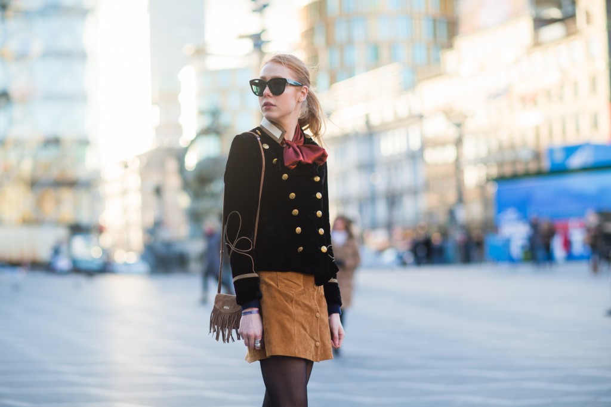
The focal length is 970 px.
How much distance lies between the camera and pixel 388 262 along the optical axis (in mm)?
47750

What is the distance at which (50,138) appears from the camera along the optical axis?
7325 cm

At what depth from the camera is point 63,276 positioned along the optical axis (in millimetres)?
46812

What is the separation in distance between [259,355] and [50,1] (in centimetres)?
7207

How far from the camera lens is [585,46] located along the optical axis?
7275 cm

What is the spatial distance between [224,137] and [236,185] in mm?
38145

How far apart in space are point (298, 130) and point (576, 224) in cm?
3552

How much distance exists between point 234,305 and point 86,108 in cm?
7264

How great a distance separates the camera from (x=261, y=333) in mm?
3369

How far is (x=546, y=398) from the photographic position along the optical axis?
701cm

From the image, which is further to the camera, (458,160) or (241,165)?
(458,160)

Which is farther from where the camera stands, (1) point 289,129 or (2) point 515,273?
(2) point 515,273

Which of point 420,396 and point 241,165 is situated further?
point 420,396

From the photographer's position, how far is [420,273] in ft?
118

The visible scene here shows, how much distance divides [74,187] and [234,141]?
241 feet

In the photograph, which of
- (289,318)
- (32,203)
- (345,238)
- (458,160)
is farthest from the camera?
(32,203)

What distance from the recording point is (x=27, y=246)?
6738 centimetres

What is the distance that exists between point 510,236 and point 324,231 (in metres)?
35.2

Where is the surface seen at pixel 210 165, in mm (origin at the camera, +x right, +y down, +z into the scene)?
(-3929, -1574, 40281)

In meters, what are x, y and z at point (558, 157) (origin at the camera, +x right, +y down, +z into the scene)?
(10.30, -1.86, 39.44)

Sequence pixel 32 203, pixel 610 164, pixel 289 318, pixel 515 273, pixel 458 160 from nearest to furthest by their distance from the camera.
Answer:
pixel 289 318
pixel 515 273
pixel 610 164
pixel 458 160
pixel 32 203

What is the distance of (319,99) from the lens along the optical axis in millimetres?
3953

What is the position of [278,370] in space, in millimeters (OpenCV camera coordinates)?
(-95, 585, 3391)
